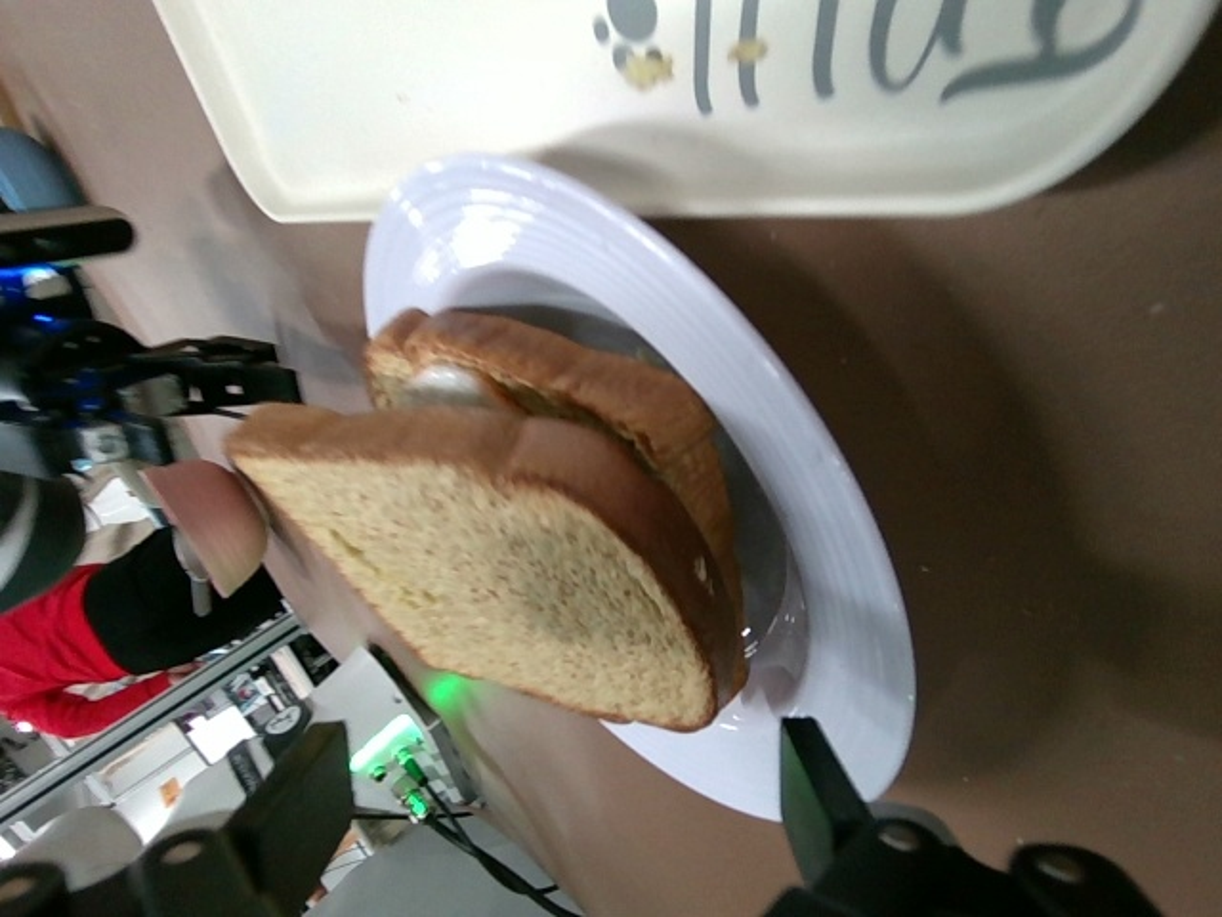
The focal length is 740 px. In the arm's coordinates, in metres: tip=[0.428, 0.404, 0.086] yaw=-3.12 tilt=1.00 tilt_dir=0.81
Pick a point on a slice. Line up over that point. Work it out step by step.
Slice: pixel (510, 539)
Spot straight below the gripper: (662, 648)
Error right in the picture ≈ -0.038 m
Error up in the picture ≈ 0.020 m
Picture right, in the arm's axes = (cos(yaw), sin(yaw)) = (cos(-3.12), sin(-3.12)) = (-1.000, -0.022)
Picture up, in the arm's axes = (-sin(yaw), cos(yaw)) = (0.022, -1.000)
Move = error right × picture right + error up × picture up = -0.038 × (-1.000, -0.022) + 0.020 × (0.022, -1.000) = (0.038, -0.019) m
Target = tip + move = (0.428, 0.404) + (0.038, -0.019) = (0.466, 0.385) m
Distance to move = √(0.038² + (-0.019)²) = 0.042 m
Lined up before moving (within 0.02 m)? 0.042 ≥ 0.02, so no
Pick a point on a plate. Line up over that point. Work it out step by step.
Plate: pixel (478, 230)
Spot straight below the gripper: (662, 648)
Error right in the picture ≈ -0.087 m
Error up in the picture ≈ 0.070 m
Picture right, in the arm's axes = (cos(yaw), sin(yaw)) = (cos(-3.12), sin(-3.12)) = (-1.000, -0.022)
Picture up, in the arm's axes = (-sin(yaw), cos(yaw)) = (0.022, -1.000)
Move = error right × picture right + error up × picture up = -0.087 × (-1.000, -0.022) + 0.070 × (0.022, -1.000) = (0.089, -0.068) m
Target = tip + move = (0.428, 0.404) + (0.089, -0.068) = (0.517, 0.336) m
Distance to move = √(0.089² + (-0.068)²) = 0.112 m
Lined up before moving (within 0.02 m)? 0.112 ≥ 0.02, so no
